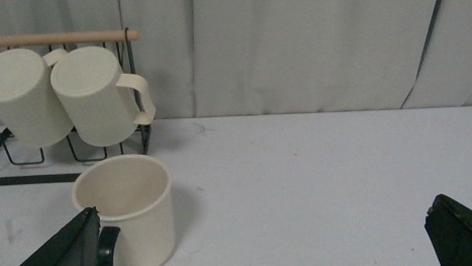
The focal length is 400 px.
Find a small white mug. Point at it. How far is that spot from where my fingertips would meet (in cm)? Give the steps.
Where the fingertips would meet: pixel (246, 209), depth ≈ 10.0 cm
Small white mug: pixel (13, 81), depth ≈ 42.6 cm
Ahead = object depth - fingertip depth = 42.6 - 10.0 = 32.6 cm
Right of the fingertips ≈ -22.2 cm
Down from the fingertips ≈ -6.3 cm
Total distance = sqrt(ahead^2 + right^2 + down^2) = sqrt(32.6^2 + (-22.2)^2 + (-6.3)^2) = 39.9 cm
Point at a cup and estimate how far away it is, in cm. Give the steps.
Location: (127, 187)
Edge pixels: (103, 161), (168, 256)
Size in pixels = sqrt((168 - 103)^2 + (256 - 161)^2) = 115 px
Actual size ≈ 11.7 cm
Depth = focal length * actual size / size in pixels = 400 * 11.7 / 115 = 40.7 cm
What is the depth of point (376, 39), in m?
0.57
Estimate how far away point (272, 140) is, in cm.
59.7
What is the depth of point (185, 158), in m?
0.56
